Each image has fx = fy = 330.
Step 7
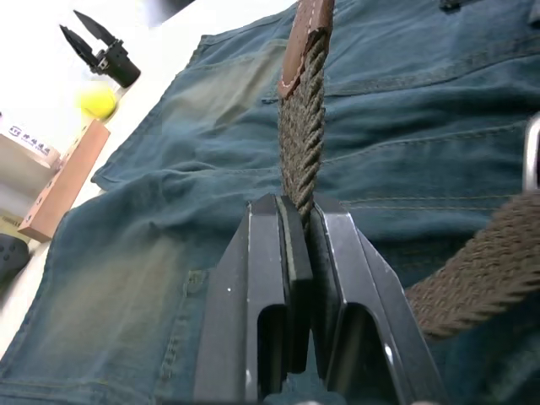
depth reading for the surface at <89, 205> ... 35.2 centimeters.
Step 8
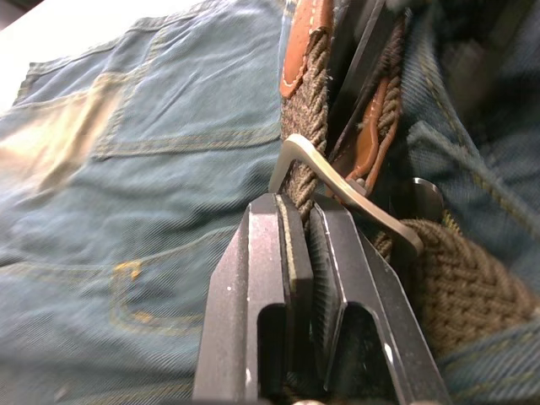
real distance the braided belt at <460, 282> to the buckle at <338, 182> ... 3.6 centimeters.
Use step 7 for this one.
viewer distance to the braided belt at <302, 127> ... 8.7 centimeters.
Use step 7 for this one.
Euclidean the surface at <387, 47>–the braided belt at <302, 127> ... 22.3 centimeters.
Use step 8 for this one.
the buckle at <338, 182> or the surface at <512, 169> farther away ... The surface at <512, 169>.
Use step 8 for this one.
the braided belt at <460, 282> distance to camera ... 7.4 centimeters.
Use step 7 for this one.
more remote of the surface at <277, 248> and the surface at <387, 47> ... The surface at <387, 47>.
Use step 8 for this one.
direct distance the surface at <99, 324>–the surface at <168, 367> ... 5.1 centimeters.
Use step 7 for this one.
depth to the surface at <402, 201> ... 18.0 centimeters.
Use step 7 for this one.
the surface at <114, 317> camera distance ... 27.8 centimeters.
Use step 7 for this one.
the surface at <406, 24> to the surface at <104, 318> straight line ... 35.2 centimeters.
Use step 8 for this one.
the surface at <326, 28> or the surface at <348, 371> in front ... The surface at <348, 371>.
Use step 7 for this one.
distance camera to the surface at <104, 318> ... 28.5 centimeters.
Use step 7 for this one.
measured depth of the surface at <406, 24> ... 26.8 centimeters.
